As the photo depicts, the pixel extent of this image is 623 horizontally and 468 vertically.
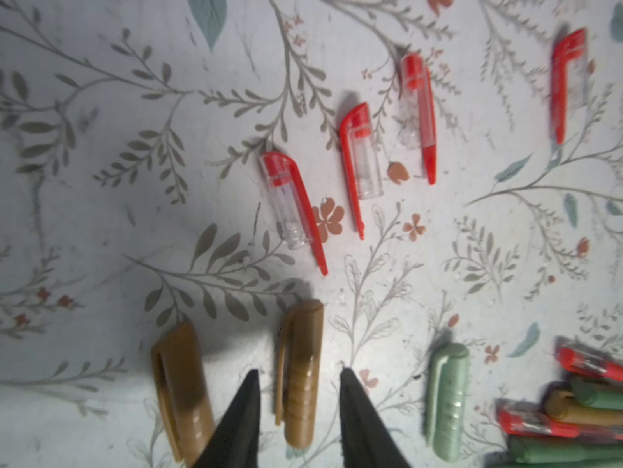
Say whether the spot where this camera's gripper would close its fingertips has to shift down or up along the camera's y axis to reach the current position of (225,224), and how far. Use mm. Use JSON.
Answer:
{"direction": "up", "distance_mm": 54}

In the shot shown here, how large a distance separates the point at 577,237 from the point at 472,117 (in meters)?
0.11

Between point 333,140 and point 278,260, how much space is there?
0.170 feet

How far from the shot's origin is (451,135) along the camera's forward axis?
12.9 centimetres

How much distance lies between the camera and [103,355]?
0.299ft

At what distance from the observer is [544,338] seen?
17.3 centimetres

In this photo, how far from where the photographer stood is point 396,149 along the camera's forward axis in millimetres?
120

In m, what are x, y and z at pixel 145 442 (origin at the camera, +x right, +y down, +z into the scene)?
(-0.066, 0.077, 0.100)

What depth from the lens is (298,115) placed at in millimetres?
104

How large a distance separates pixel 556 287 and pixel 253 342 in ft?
0.61

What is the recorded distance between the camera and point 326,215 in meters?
0.11

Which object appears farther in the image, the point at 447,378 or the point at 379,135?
the point at 447,378

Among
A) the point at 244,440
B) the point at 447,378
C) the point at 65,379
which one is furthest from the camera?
the point at 447,378

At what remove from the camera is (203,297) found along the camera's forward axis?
100mm

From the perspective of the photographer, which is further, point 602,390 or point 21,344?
point 602,390

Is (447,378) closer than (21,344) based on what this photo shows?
No

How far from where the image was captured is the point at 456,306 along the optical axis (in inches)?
5.68

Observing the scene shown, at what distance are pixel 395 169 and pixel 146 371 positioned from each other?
5.08 inches

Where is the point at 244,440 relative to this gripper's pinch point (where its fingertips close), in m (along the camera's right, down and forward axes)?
(-0.013, 0.000, -0.027)

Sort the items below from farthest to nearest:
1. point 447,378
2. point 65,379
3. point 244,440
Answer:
point 447,378 → point 65,379 → point 244,440

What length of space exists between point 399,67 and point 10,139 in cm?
14.2

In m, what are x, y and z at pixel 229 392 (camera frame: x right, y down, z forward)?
(-0.035, 0.062, 0.109)

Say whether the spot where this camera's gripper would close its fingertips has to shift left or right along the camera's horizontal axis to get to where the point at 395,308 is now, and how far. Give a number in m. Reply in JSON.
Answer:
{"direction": "right", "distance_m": 0.046}

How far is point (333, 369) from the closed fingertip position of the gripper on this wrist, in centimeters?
3.4

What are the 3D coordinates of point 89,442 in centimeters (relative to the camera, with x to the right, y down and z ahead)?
(-8.3, 7.3, 9.3)

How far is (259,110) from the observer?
0.10m
